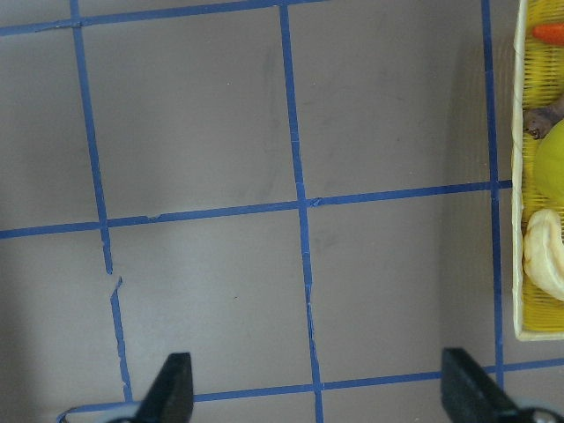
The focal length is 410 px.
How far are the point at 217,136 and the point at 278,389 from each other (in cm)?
32.8

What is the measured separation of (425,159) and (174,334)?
37.7cm

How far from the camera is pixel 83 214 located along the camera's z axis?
0.496 metres

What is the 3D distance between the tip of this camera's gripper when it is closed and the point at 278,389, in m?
0.401

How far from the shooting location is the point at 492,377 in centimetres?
52.5

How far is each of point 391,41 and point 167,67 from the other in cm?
26.3

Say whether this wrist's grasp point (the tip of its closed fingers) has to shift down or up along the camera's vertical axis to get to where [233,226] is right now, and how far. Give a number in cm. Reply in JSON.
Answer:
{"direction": "up", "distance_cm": 4.2}

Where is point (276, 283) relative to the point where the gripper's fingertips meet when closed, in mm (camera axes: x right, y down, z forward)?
(-21, 30, 349)

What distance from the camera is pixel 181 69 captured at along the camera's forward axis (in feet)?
1.572

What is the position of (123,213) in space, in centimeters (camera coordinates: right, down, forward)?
(-19.4, 0.1, 49.7)

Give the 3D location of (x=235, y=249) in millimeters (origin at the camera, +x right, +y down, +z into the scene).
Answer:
(-58, 45, 504)

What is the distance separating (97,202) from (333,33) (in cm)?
34.6

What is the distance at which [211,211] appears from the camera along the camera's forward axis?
498mm

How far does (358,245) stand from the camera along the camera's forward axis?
1.656 ft

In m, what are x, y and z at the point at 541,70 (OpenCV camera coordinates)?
(0.302, -0.167, 0.476)

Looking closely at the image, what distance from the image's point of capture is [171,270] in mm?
506

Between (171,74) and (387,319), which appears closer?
(171,74)

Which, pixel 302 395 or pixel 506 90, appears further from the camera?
pixel 302 395

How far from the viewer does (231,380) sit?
0.523 meters

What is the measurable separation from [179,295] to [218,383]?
0.125m

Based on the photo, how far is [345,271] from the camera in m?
0.508

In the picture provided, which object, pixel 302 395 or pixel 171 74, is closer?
pixel 171 74

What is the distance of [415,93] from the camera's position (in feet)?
1.591

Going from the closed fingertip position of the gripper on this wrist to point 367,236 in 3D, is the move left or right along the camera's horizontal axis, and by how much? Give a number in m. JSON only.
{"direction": "right", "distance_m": 0.091}

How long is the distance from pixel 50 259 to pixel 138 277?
110 mm
